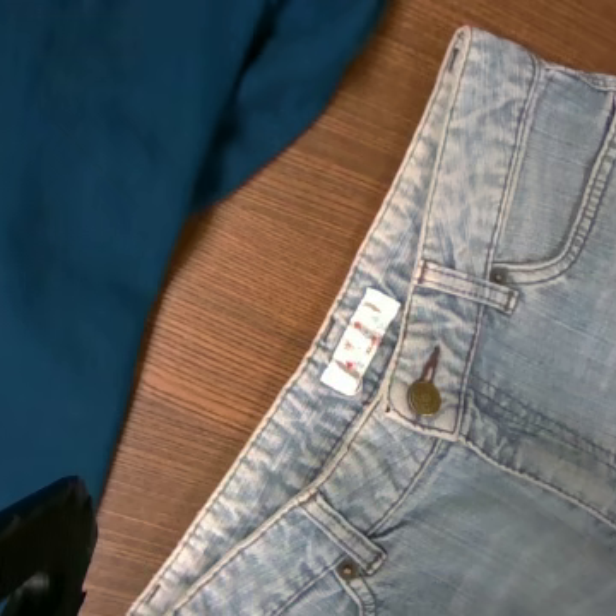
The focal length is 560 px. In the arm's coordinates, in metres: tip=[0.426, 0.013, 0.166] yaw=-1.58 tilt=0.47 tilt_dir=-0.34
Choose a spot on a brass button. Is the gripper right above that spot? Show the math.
Brass button: at (425, 399)
Spot straight below the gripper: (302, 376)
Gap right in the image ≈ 0.060 m
Gap up in the image ≈ -0.011 m
Image right, in the arm's axes = (cos(yaw), sin(yaw)) = (cos(-1.58), sin(-1.58)) = (-0.009, -1.000)
Image up, in the arm's axes = (-sin(yaw), cos(yaw)) = (1.000, -0.009)
Move = gap right · image right + gap up · image up = 0.060 · (-0.009, -1.000) + (-0.011) · (1.000, -0.009) = (-0.012, -0.060) m
New position = tip + move = (0.426, 0.013) + (-0.012, -0.060) = (0.414, -0.047) m
Length of the move = √((-0.012)² + (-0.060)²) = 0.061 m
Lined up (within 0.02 m)? 0.061 ≥ 0.02, so no
